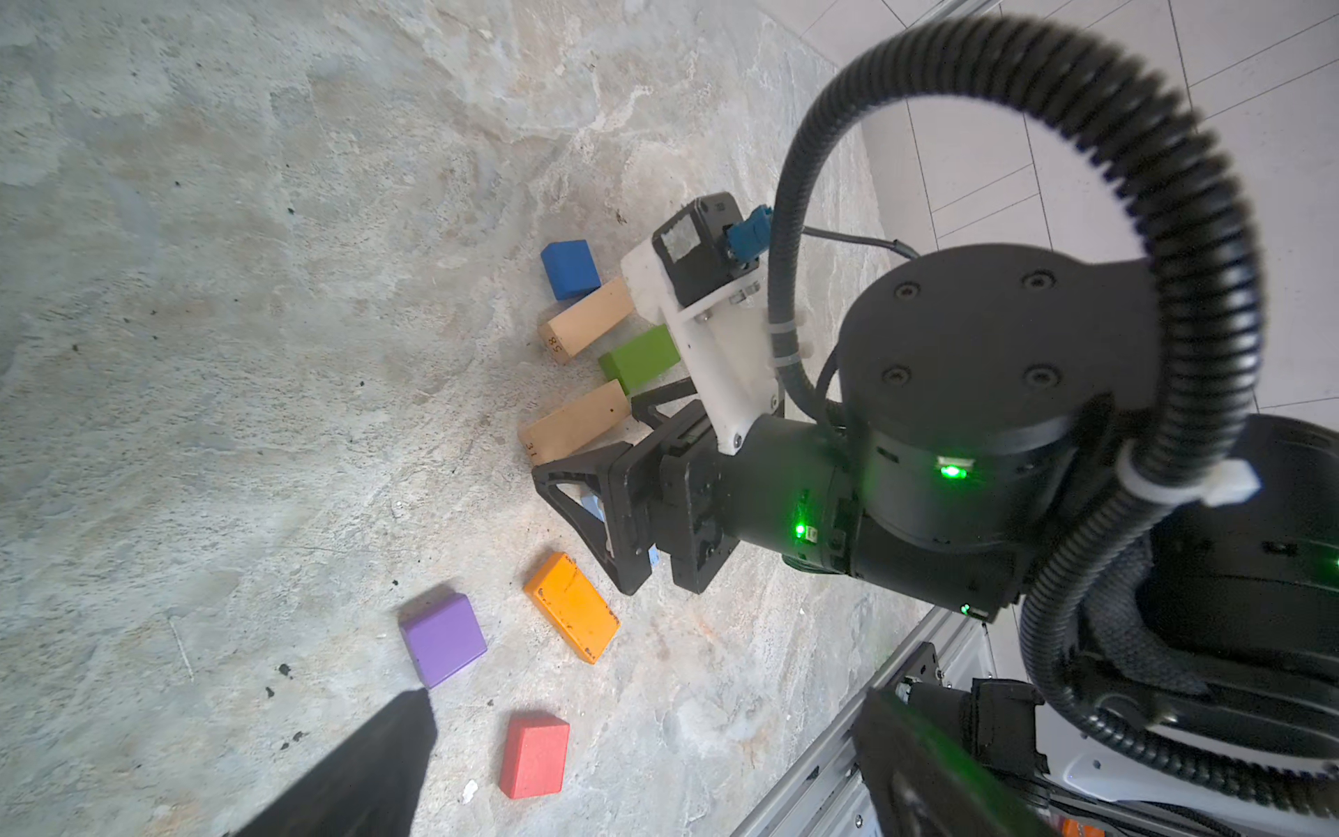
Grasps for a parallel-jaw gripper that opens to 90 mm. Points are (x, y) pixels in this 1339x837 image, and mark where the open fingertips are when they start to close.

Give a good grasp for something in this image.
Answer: [[485, 764], [574, 746]]

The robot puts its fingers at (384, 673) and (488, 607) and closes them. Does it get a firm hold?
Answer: Yes

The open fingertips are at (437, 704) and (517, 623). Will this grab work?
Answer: No

